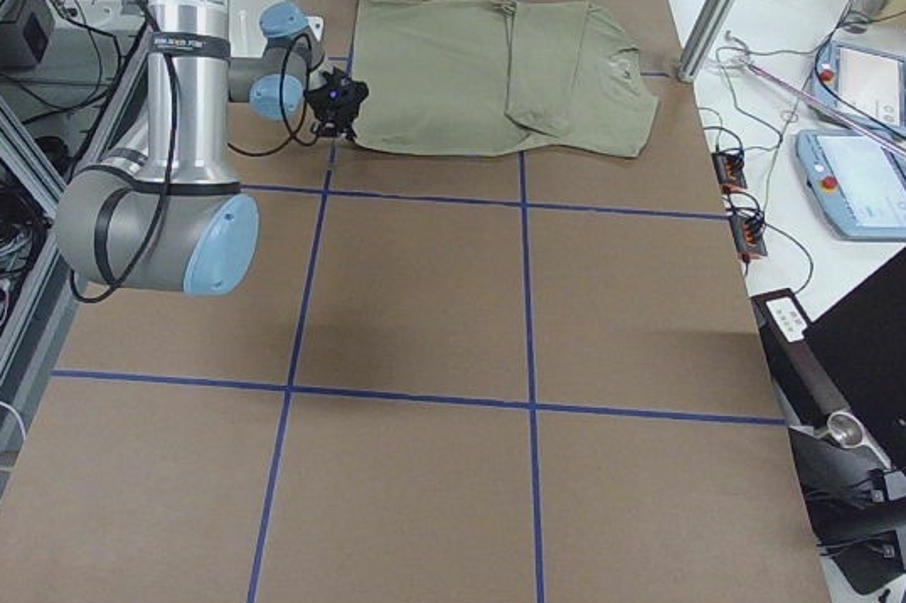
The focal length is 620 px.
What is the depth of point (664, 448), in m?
0.971
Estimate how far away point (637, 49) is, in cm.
150.1
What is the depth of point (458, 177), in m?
1.276
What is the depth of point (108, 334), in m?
1.075
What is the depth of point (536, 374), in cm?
103.8
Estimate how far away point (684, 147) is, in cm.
132.5
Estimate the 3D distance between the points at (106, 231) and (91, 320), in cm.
50.6
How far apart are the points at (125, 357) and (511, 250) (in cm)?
70.9
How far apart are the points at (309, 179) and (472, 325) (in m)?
0.452
